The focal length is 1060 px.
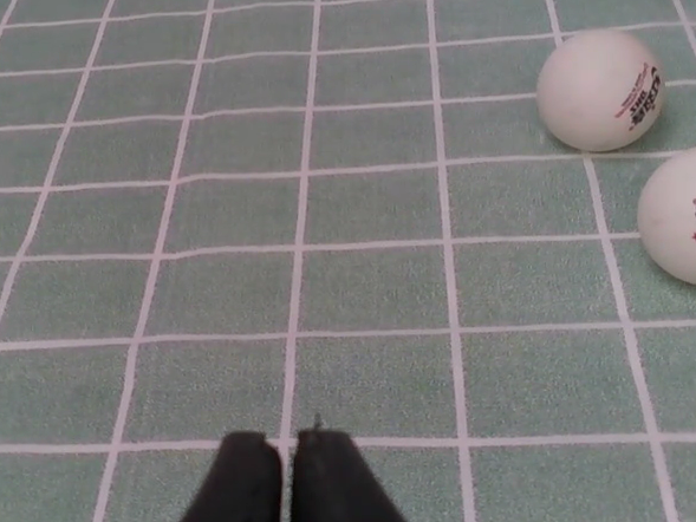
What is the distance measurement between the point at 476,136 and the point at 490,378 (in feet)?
0.400

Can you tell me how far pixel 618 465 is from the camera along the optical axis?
1.008ft

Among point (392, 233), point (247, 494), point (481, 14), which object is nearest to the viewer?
point (247, 494)

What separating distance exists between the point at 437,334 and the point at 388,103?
13.0 centimetres

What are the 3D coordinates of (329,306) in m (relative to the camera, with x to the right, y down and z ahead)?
(-0.006, 0.015, 0.363)

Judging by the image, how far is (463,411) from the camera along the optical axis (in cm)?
32.6

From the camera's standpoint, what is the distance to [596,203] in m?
0.386

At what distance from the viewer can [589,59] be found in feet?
1.259

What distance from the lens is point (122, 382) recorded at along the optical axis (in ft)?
1.138

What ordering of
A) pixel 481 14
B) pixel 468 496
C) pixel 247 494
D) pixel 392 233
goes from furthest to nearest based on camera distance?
pixel 481 14 → pixel 392 233 → pixel 468 496 → pixel 247 494

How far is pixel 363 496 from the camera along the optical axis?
0.323ft

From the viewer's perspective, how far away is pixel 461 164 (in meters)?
0.409

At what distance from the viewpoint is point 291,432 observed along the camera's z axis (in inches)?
12.83

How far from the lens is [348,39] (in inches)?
18.84

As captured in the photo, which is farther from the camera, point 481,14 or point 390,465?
point 481,14

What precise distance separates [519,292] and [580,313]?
21 mm

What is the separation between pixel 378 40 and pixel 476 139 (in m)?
0.085

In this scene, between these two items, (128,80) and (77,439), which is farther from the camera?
(128,80)

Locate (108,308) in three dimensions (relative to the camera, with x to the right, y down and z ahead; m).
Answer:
(-0.085, 0.017, 0.372)

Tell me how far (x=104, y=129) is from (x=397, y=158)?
5.09 inches

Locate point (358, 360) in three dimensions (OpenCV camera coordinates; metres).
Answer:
(0.003, 0.032, 0.344)

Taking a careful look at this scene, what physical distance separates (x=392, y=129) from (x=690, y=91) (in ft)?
0.378
